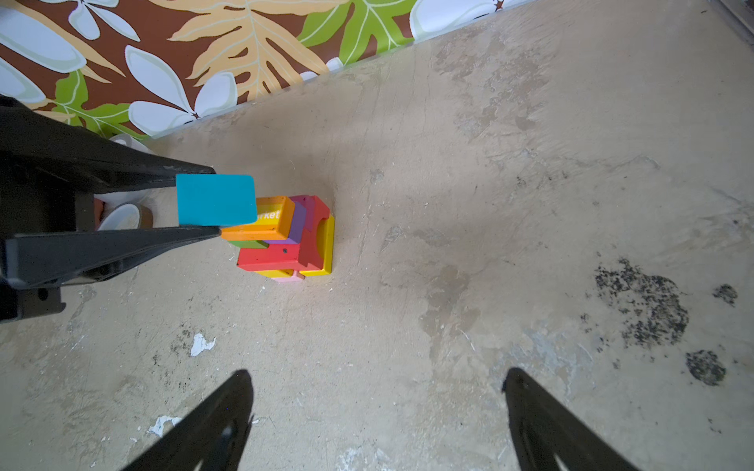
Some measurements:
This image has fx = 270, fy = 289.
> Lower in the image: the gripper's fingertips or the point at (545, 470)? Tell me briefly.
The point at (545, 470) is lower in the image.
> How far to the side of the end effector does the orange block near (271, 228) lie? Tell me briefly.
About 73 mm to the left.
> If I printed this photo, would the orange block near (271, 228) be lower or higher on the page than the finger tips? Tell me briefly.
In the photo, the orange block near (271, 228) appears higher than the finger tips.
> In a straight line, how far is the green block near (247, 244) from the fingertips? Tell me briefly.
About 169 mm from the green block near (247, 244).
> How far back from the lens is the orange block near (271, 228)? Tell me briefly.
Somewhere near 191 mm.
